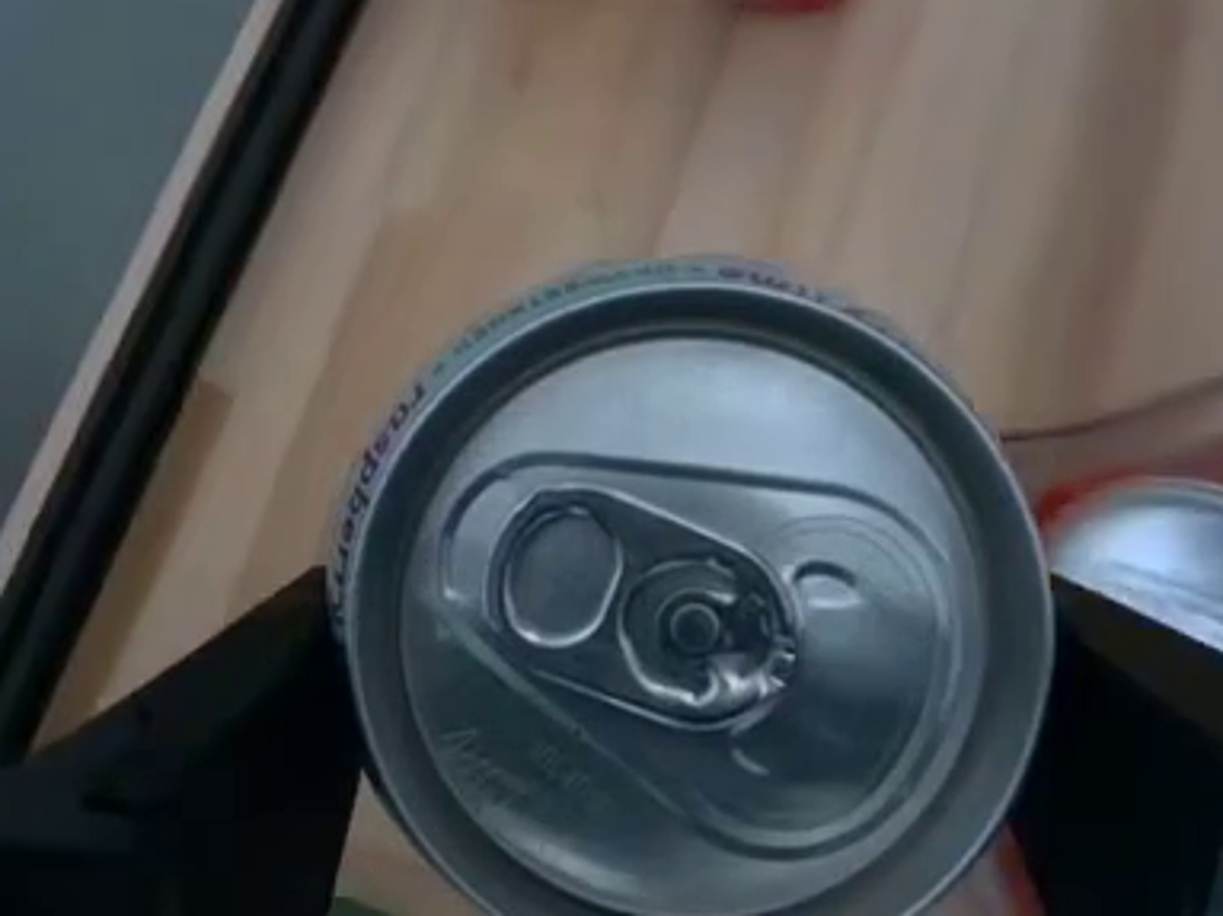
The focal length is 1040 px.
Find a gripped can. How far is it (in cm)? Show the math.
Location: (691, 585)
Endpoints: (432, 365), (949, 882)
Size in pixels = √((949 − 432)² + (882 − 365)²) = 731 px
Physical size ≈ 5.8 cm
Depth = focal length × physical size ÷ size in pixels = 1040 × 5.8 ÷ 731 = 8.3 cm
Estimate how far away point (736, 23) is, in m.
0.353
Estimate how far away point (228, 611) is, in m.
0.325
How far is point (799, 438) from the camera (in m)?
0.085
